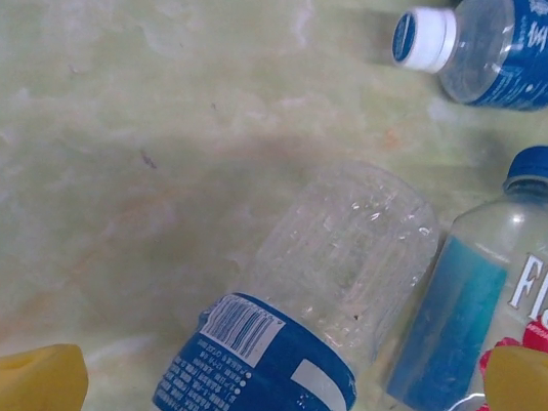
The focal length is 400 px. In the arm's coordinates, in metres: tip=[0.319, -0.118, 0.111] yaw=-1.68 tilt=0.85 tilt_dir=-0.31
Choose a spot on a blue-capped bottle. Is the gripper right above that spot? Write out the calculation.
Blue-capped bottle: at (512, 282)
Where the gripper would land: (261, 342)
Offset right in the picture ≈ 0.103 m
Offset up in the picture ≈ 0.023 m
Picture right, in the arm's axes = (cos(yaw), sin(yaw)) = (cos(-1.68), sin(-1.68)) = (-0.109, -0.994)
Picture up, in the arm's axes = (-sin(yaw), cos(yaw)) = (0.994, -0.109)
Move = offset right × picture right + offset up × picture up = 0.103 × (-0.109, -0.994) + 0.023 × (0.994, -0.109) = (0.012, -0.105) m
Goal = tip + move = (0.319, -0.118) + (0.012, -0.105) = (0.331, -0.223) m
Distance to move = √(0.012² + (-0.105)²) = 0.106 m
Lined up (within 0.02 m)? 0.106 ≥ 0.02, so no
